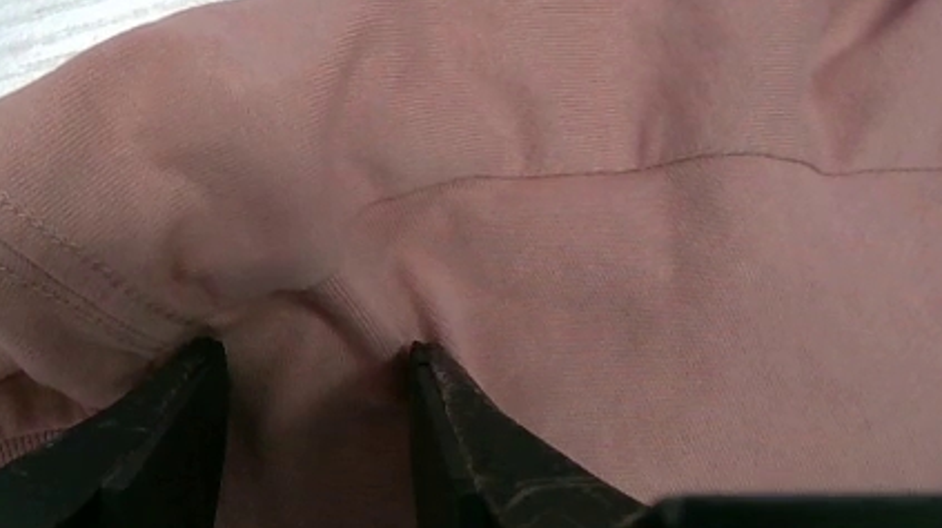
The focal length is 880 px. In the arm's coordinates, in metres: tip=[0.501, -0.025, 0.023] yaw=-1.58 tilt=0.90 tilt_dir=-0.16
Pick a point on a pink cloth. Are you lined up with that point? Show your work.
Pink cloth: pixel (709, 157)
Going straight down, the gripper lands at: (317, 362)
Gap right in the picture ≈ 0.067 m
Gap up in the picture ≈ 0.035 m
Picture right, in the arm's axes = (cos(yaw), sin(yaw)) = (cos(-1.58), sin(-1.58)) = (-0.009, -1.000)
Picture up, in the arm's axes = (-sin(yaw), cos(yaw)) = (1.000, -0.009)
Move = gap right · picture right + gap up · picture up = 0.067 · (-0.009, -1.000) + 0.035 · (1.000, -0.009) = (0.034, -0.067) m
Goal = tip + move = (0.501, -0.025) + (0.034, -0.067) = (0.535, -0.092) m
Length of the move = √(0.034² + (-0.067)²) = 0.075 m
Lined up (within 0.02 m)? 0.075 ≥ 0.02, so no
